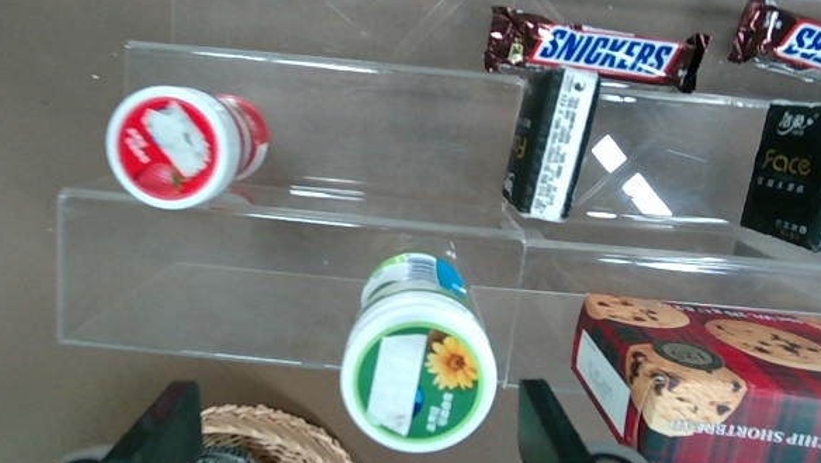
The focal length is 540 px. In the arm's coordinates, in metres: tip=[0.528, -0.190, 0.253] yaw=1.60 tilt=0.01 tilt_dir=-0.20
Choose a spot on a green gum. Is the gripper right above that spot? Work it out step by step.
Green gum: pixel (418, 365)
Going straight down, the gripper lands at: (367, 344)
Error right in the image: about 0.017 m
Error up in the image: about -0.007 m
Image right, in the arm's axes = (cos(yaw), sin(yaw)) = (cos(1.60), sin(1.60)) = (-0.029, 1.000)
Image up, in the arm's axes = (-sin(yaw), cos(yaw)) = (-1.000, -0.029)
Move = error right * image right + error up * image up = 0.017 * (-0.029, 1.000) + (-0.007) * (-1.000, -0.029) = (0.007, 0.017) m
Goal = tip + move = (0.528, -0.190) + (0.007, 0.017) = (0.535, -0.173) m
Distance to move = sqrt(0.007^2 + 0.017^2) = 0.018 m
Lined up (within 0.02 m)? 0.018 < 0.02, so yes
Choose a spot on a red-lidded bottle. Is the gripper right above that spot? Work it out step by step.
Red-lidded bottle: pixel (182, 147)
Going straight down, the gripper lands at: (367, 344)
Error right in the image: about -0.084 m
Error up in the image: about 0.065 m
Image right, in the arm's axes = (cos(yaw), sin(yaw)) = (cos(1.60), sin(1.60)) = (-0.029, 1.000)
Image up, in the arm's axes = (-sin(yaw), cos(yaw)) = (-1.000, -0.029)
Move = error right * image right + error up * image up = -0.084 * (-0.029, 1.000) + 0.065 * (-1.000, -0.029) = (-0.063, -0.086) m
Goal = tip + move = (0.528, -0.190) + (-0.063, -0.086) = (0.465, -0.276) m
Distance to move = sqrt((-0.063)^2 + (-0.086)^2) = 0.107 m
Lined up (within 0.02 m)? 0.107 >= 0.02, so no
